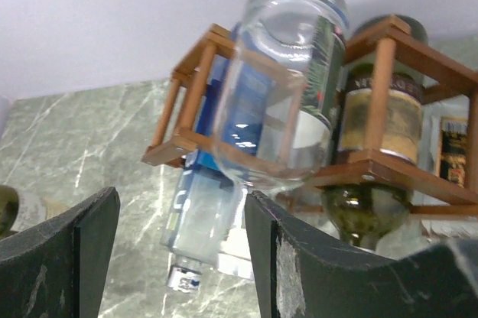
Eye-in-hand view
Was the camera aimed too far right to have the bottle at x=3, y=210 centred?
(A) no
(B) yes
B

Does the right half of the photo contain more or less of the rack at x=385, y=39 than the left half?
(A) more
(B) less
A

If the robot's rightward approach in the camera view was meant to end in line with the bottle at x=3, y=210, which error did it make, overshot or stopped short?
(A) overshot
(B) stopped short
A

